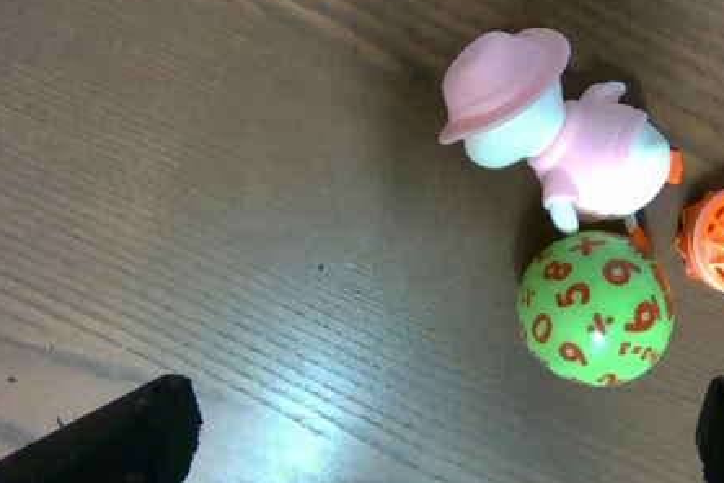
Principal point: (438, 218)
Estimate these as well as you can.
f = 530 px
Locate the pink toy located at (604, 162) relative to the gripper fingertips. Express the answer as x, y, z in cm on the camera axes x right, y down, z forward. (7.0, -5.7, 12.7)
